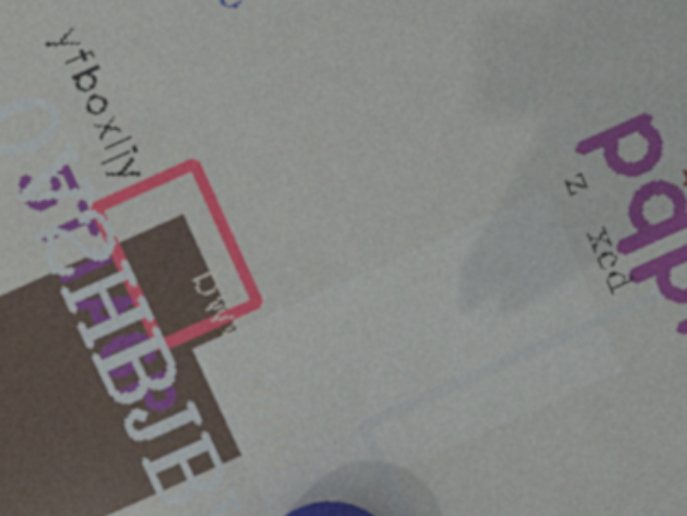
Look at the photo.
<question>please estimate depth for point column 376, row 395</question>
<answer>7.4 inches</answer>
<question>How far into the scene is point column 549, row 141, counting from the camera?</question>
<answer>7.5 inches</answer>
<question>What's the depth of point column 468, row 342 in this frame?</question>
<answer>7.4 inches</answer>
<question>Depth of point column 194, row 292 from the viewer?</question>
<answer>7.5 inches</answer>
<question>Tell me the distance from the viewpoint to point column 612, row 23.</question>
<answer>7.6 inches</answer>
<question>Estimate how far from the lens point column 199, row 398 is.</question>
<answer>7.4 inches</answer>
<question>How much is the distance from point column 681, row 86 to point column 549, row 141?</question>
<answer>1.6 inches</answer>
